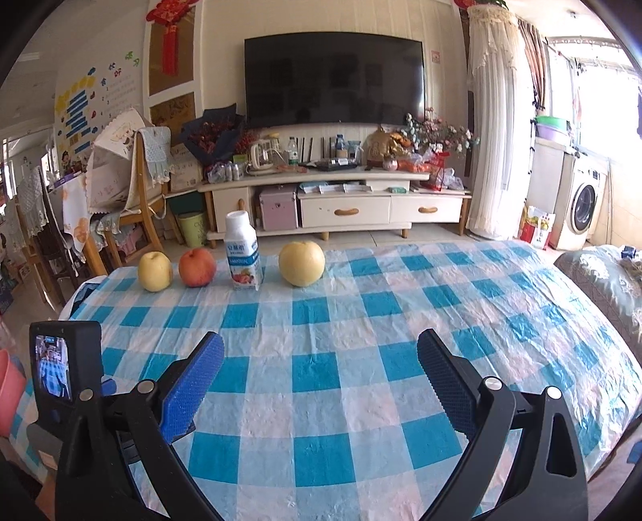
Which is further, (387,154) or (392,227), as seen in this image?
(392,227)

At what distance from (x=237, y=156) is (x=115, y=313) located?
4.410 feet

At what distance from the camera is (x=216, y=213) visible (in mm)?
1446

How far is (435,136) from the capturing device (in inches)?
56.10

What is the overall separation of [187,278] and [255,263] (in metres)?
0.14

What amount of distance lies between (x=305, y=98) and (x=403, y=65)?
736mm

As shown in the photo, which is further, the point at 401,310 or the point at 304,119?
the point at 304,119

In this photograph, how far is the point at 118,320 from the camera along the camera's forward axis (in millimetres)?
344

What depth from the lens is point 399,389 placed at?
24.6 centimetres

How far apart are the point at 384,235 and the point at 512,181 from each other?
1.01m

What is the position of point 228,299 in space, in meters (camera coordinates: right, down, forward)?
(-0.163, 0.059, 0.403)

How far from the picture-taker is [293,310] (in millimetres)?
376

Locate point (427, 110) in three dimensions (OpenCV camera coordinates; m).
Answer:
(0.744, -1.096, 1.380)

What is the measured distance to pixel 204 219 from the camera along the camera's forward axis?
1.54 m

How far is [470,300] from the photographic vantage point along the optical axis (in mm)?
366

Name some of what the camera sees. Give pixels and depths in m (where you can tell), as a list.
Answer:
- yellow pear (155, 271): 0.398 m
- pink bin (10, 391)
- green waste basket (193, 229): 1.532 m
- TV cabinet (341, 204): 1.450 m
- red apple (197, 267): 0.414 m
- blue-checked tablecloth (361, 321): 0.349 m

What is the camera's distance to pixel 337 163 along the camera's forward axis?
1402 millimetres

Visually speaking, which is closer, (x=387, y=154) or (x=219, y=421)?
(x=219, y=421)
